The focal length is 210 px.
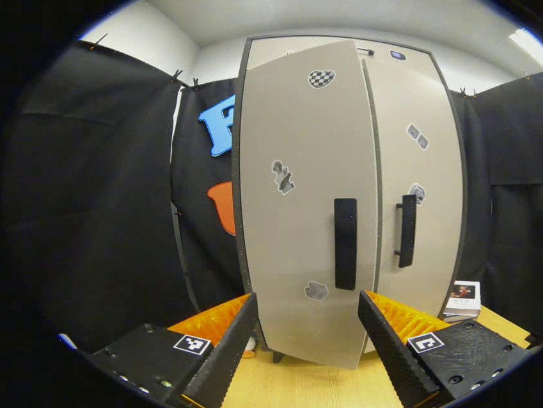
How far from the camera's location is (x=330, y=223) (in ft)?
0.898

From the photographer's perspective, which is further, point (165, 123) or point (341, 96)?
point (165, 123)

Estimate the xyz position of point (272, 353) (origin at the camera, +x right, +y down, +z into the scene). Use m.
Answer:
(-0.028, 0.546, 0.496)

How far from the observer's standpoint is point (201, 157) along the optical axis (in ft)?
3.067

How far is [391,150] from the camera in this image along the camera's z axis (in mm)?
233

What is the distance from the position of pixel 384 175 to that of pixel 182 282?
104.7cm

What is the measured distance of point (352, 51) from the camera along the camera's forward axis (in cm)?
21.2

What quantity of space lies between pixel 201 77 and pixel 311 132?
1.120 metres

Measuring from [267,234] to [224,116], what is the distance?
2.673ft

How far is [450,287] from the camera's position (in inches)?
11.95

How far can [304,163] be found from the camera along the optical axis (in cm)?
29.1

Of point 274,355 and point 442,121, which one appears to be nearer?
point 442,121

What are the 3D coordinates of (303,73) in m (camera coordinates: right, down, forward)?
(0.041, -0.247, 0.274)

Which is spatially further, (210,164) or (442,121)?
(210,164)

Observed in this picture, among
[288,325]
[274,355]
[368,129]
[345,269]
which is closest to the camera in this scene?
[368,129]

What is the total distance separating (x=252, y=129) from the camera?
13.87 inches

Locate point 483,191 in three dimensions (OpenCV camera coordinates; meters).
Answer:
(1.080, -0.081, 0.622)

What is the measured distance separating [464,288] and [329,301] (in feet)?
2.305

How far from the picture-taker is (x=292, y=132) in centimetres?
29.9

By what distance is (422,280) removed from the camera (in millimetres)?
272

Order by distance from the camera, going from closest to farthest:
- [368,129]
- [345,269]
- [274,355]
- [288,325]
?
[368,129], [345,269], [288,325], [274,355]

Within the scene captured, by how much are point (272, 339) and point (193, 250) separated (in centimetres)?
70.0

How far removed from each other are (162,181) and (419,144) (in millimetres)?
962
